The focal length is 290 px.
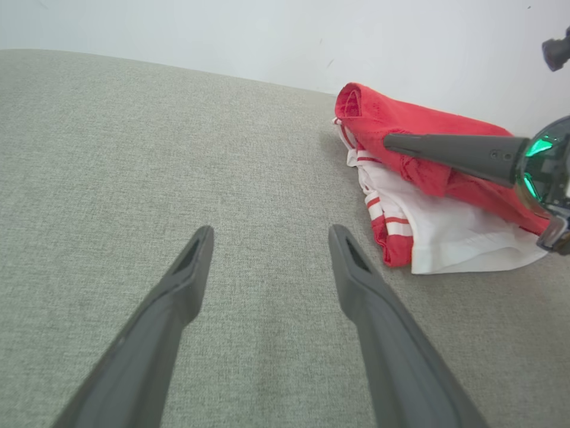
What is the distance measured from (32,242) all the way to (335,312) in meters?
0.173

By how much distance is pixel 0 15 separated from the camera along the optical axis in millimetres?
466

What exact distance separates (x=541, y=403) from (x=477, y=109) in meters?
0.700

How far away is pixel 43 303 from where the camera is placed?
0.132 meters

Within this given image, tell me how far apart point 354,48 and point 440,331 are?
567mm

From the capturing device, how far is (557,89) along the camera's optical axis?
2.195 ft

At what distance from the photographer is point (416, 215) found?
19.7 centimetres

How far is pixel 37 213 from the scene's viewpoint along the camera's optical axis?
0.525ft

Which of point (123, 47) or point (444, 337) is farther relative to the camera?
point (123, 47)

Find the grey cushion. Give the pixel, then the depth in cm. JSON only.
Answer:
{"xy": [65, 178], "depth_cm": 18.1}

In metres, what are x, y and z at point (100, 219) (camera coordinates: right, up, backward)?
(-0.112, -0.004, -0.167)

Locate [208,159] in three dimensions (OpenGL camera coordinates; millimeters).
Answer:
(-61, 43, -223)

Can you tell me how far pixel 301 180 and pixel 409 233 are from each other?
87 millimetres

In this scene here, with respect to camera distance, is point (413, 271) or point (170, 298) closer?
point (170, 298)

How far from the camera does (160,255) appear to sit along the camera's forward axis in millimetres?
161

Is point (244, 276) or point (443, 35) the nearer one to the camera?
point (244, 276)

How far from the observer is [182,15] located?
506 millimetres

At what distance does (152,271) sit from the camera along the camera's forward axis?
15.4 cm
